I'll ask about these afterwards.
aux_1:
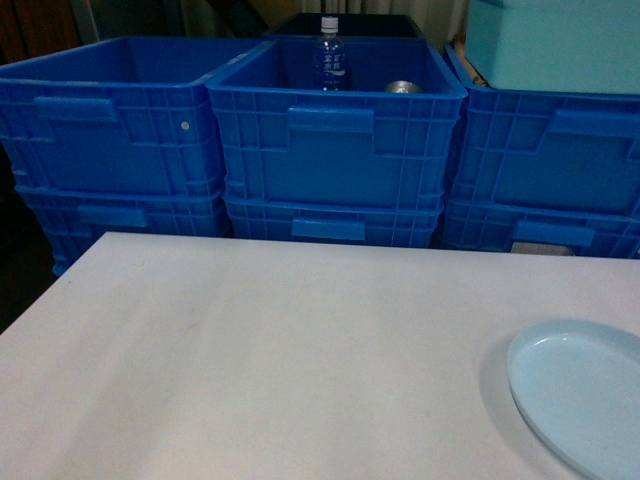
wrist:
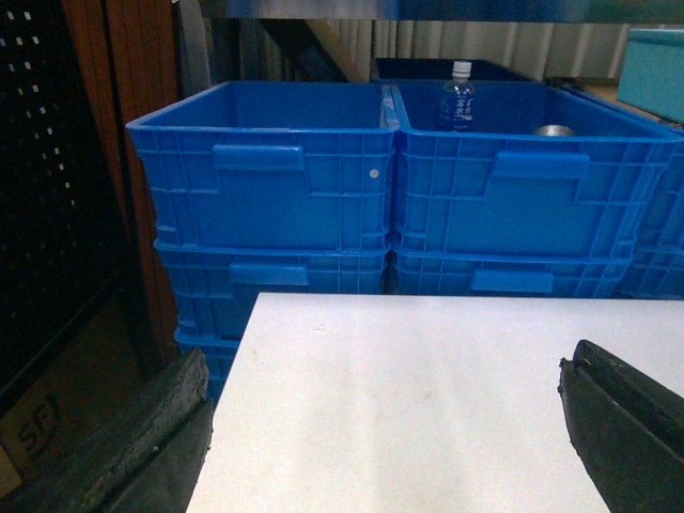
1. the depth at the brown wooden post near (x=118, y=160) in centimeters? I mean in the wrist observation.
It's roughly 89.0 centimeters from the lens.
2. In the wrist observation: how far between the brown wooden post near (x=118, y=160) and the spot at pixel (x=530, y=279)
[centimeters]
They're about 82.5 centimeters apart.
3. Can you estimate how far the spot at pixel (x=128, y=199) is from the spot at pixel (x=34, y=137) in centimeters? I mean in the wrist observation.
Somewhere around 21.4 centimeters.
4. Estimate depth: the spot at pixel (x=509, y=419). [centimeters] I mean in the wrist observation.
About 39.6 centimeters.
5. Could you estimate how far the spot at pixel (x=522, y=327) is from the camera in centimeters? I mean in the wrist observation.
Roughly 51.3 centimeters.
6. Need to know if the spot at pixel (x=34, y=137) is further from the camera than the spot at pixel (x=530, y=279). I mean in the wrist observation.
yes
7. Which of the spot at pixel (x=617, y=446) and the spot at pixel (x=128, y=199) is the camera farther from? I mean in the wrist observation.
The spot at pixel (x=128, y=199), by depth.
